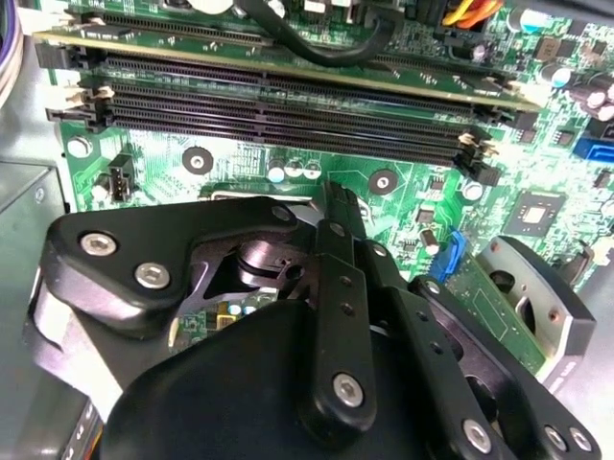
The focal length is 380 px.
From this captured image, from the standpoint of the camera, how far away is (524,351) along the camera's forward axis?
0.122m

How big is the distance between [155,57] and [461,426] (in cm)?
12.9

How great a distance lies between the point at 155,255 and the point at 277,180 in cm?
7.8

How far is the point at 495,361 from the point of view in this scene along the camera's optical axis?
0.319 feet

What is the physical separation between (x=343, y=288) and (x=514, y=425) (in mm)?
49

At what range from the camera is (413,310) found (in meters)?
0.094

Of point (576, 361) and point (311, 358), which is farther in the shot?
point (576, 361)

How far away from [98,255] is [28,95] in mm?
109

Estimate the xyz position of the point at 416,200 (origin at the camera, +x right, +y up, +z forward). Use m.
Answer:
(0.047, 0.012, 0.162)

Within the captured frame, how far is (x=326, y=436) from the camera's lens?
6.0 cm

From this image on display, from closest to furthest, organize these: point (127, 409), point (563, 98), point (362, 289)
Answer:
point (127, 409)
point (362, 289)
point (563, 98)

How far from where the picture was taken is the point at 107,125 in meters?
0.130

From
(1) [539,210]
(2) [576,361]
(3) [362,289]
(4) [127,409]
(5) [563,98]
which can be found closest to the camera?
(4) [127,409]

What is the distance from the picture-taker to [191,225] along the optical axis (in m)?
0.089

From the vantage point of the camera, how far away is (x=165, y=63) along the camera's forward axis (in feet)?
0.403

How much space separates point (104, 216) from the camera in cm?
7.8

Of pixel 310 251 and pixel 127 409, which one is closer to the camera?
pixel 127 409

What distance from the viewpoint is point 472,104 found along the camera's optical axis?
134 millimetres

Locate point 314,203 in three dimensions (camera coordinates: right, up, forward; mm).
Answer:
(3, 9, 148)

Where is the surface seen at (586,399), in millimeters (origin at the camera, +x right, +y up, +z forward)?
(143, -88, 192)

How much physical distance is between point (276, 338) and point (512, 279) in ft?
0.336

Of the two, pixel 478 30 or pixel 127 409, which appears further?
pixel 478 30

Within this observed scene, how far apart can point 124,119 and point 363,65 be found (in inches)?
3.32
